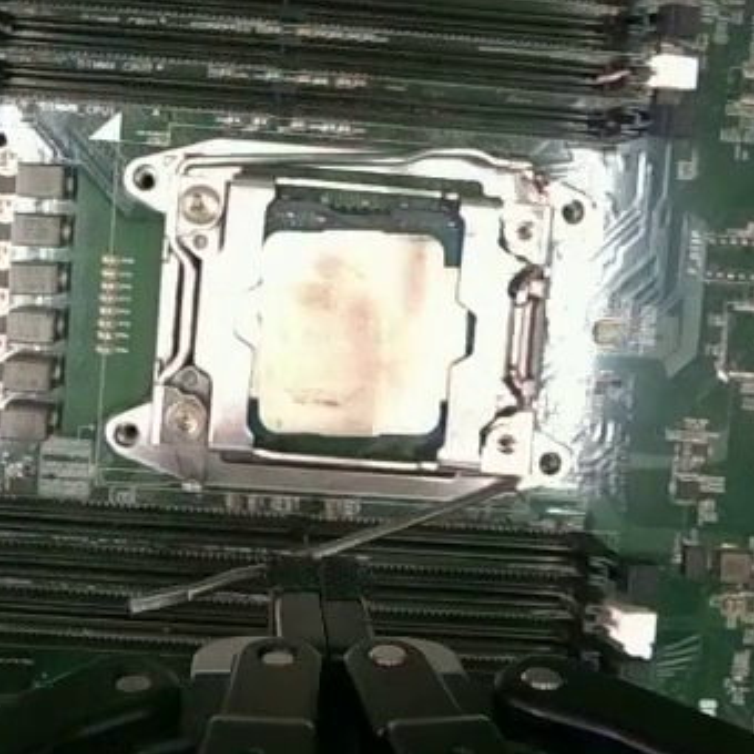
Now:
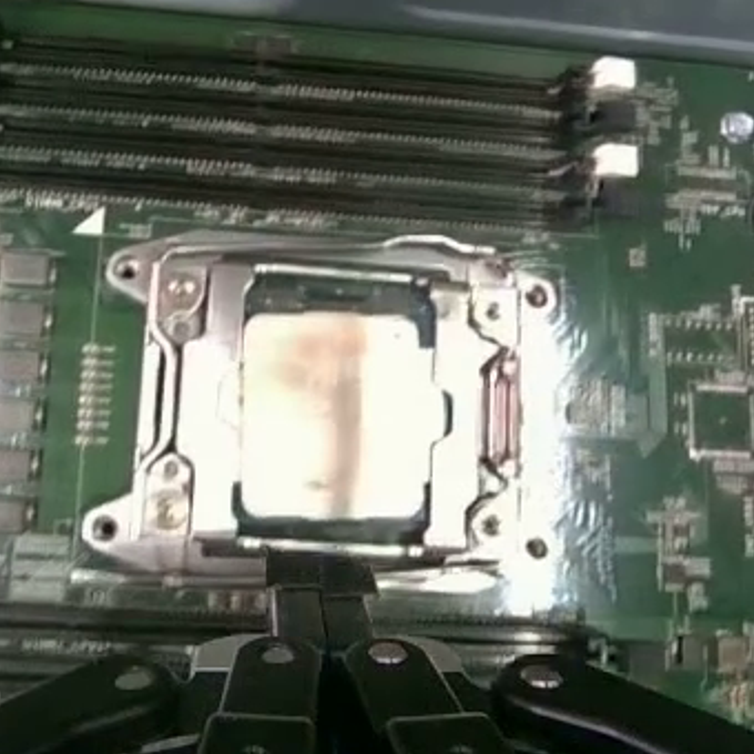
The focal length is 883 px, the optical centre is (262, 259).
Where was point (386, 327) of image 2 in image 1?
[411, 245]
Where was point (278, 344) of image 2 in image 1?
[298, 262]
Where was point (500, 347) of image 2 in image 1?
[529, 265]
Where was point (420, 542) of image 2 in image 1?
[434, 458]
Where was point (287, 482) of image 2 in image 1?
[303, 400]
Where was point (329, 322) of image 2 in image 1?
[351, 240]
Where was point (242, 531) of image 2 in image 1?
[259, 443]
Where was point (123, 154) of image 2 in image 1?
[139, 55]
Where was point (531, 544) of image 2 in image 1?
[544, 458]
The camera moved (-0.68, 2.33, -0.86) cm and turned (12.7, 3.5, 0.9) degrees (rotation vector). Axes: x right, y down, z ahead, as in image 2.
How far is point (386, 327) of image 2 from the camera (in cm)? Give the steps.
In image 1: (411, 245)
Lens distortion: small
Corrected for the turn = (411, 245) rotated by (-12.7, -3.5, -0.9) degrees = (360, 441)
Disparity in y = 441 − 327 = 114 px
Pixels from centre = 441 − 259 = 182 px
Depth = (focal length × move down − pixels from centre × move ahead) ÷ disparity = (883 × 2.33 − 182 × (-0.86)) ÷ 114 = (2057.39 − (-156.52)) ÷ 114 = 2213.91 ÷ 114 = 19.4 cm
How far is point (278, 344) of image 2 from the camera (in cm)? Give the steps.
In image 1: (298, 262)
Lens distortion: small
Corrected for the turn = (298, 262) rotated by (-12.7, -3.5, -0.9) degrees = (246, 461)
Disparity in y = 461 − 344 = 117 px
Pixels from centre = 461 − 259 = 202 px
Depth = (focal length × move down − pixels from centre × move ahead) ÷ disparity = (883 × 2.33 − 202 × (-0.86)) ÷ 117 = (2057.39 − (-173.72)) ÷ 117 = 2231.11 ÷ 117 = 19.1 cm
